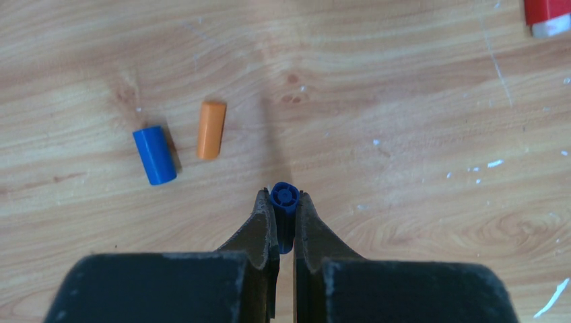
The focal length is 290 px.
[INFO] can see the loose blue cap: yes
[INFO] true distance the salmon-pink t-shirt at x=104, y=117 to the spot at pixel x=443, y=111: salmon-pink t-shirt not visible
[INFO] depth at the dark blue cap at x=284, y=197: 12.8 cm
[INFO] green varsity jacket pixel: green varsity jacket not visible
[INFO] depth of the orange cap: 15.5 cm
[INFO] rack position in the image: not in view
